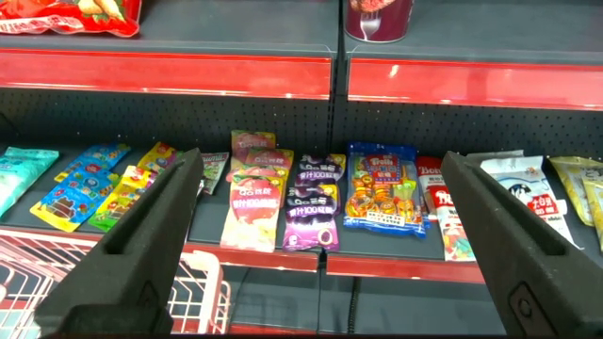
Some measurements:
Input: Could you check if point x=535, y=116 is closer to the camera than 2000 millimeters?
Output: yes
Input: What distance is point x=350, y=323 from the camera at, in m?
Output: 0.925 meters
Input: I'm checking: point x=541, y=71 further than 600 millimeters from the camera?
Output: no
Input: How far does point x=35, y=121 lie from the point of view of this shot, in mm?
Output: 835 millimeters
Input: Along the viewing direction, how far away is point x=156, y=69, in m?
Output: 0.370 meters
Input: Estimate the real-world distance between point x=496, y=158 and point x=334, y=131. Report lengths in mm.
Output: 371 millimeters
